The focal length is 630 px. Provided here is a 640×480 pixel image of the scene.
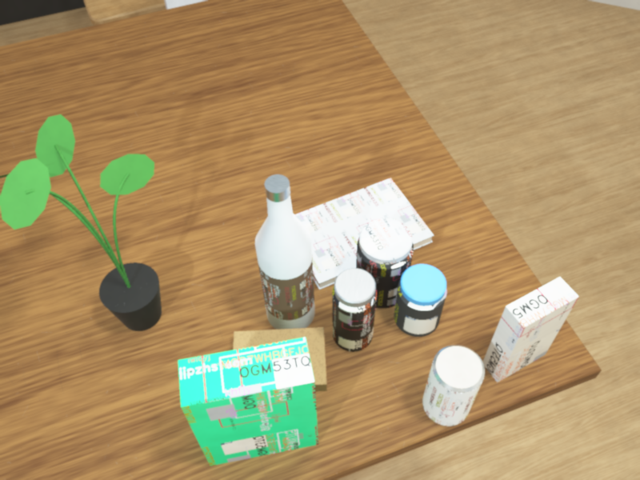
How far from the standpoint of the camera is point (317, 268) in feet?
3.368

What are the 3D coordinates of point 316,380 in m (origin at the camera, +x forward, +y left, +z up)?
(0.904, 0.005, -0.200)

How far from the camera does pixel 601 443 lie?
1.771 m

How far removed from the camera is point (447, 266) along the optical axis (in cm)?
104.6

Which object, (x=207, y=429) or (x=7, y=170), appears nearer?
(x=207, y=429)

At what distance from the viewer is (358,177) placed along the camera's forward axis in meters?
1.170

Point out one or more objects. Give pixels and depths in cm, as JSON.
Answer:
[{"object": "bottle", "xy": [285, 260], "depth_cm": 82.6}, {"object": "jar", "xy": [420, 300], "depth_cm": 88.8}, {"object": "book", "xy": [347, 222], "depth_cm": 108.3}]

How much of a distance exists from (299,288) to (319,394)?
0.162 meters

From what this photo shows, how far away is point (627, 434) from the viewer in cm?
178.5

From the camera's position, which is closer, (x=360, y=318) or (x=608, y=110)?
(x=360, y=318)

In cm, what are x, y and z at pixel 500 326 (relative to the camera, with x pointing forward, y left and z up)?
(84.3, -24.0, -11.4)

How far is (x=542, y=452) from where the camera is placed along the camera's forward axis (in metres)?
1.759

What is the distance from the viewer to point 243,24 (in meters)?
1.463

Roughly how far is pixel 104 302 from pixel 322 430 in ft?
1.200

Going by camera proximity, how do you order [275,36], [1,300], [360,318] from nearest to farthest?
[360,318] → [1,300] → [275,36]

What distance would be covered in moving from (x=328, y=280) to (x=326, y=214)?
134 mm

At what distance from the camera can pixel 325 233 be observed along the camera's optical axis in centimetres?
107.0

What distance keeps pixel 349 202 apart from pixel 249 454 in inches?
18.15
